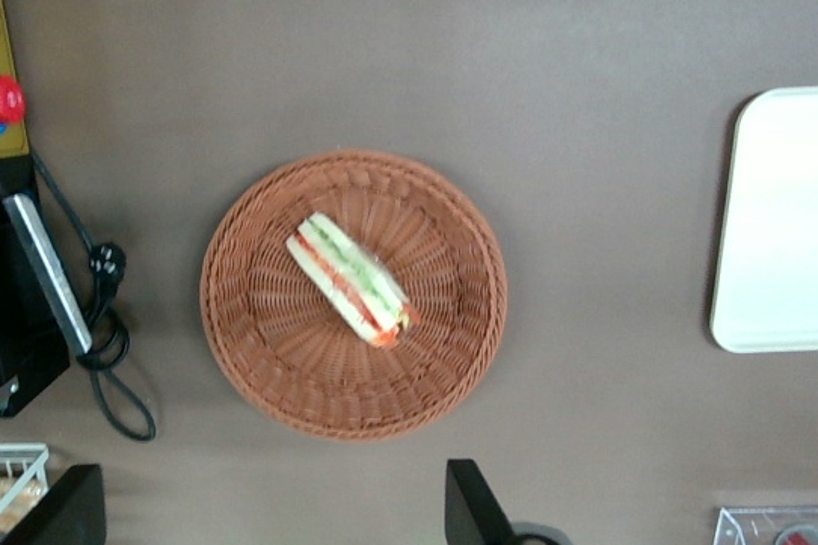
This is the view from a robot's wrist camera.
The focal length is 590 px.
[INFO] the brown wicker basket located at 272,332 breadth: 11 inches
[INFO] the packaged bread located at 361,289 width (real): 2 inches
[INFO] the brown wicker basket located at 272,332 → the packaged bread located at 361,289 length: 6 inches
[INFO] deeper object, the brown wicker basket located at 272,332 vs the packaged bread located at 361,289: the brown wicker basket
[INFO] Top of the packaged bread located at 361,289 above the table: 5 inches
